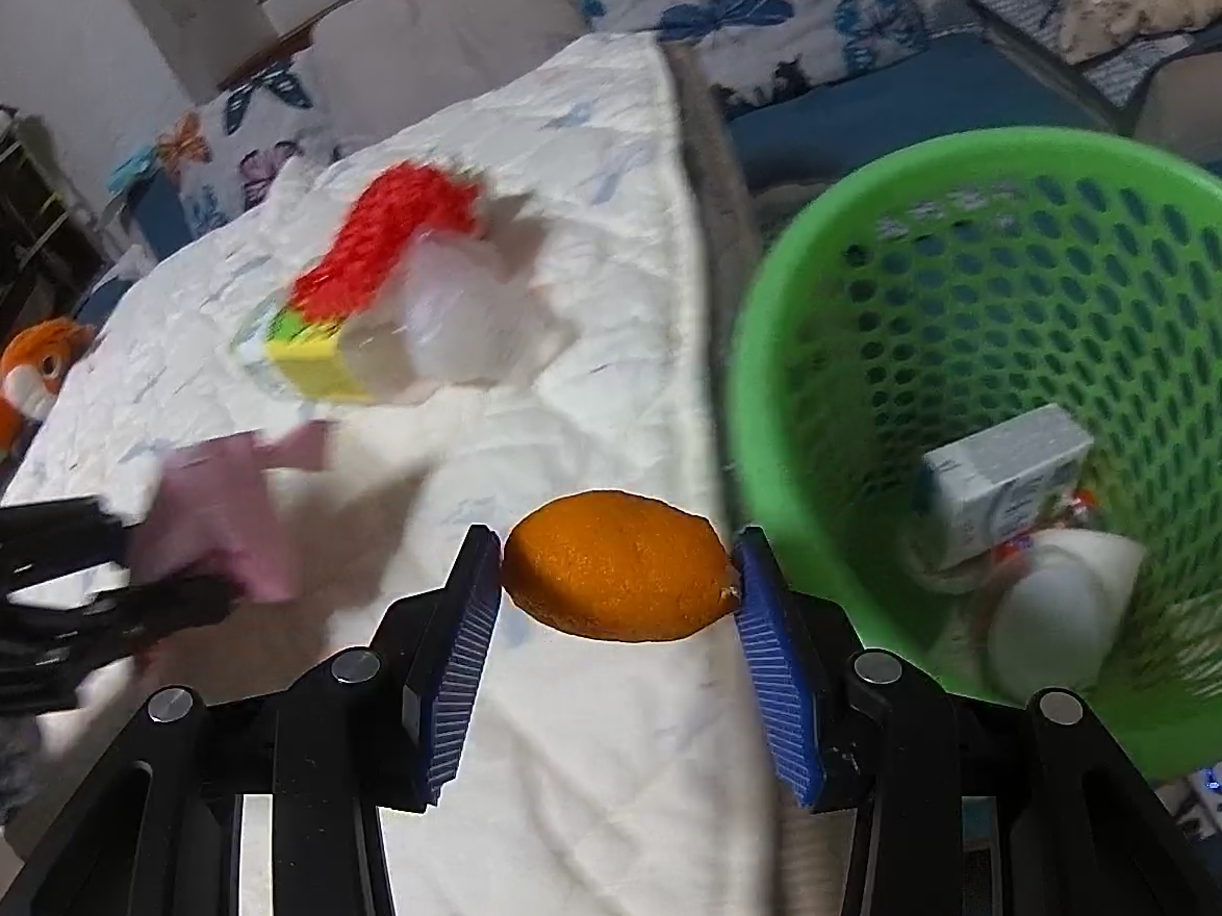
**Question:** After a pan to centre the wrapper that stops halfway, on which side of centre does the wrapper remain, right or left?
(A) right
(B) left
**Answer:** B

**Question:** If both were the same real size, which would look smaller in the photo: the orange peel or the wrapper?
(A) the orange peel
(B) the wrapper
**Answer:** B

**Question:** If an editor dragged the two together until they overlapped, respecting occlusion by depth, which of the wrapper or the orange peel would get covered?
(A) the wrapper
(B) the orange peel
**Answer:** A

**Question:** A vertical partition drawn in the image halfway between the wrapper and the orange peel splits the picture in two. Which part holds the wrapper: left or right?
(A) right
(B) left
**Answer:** B

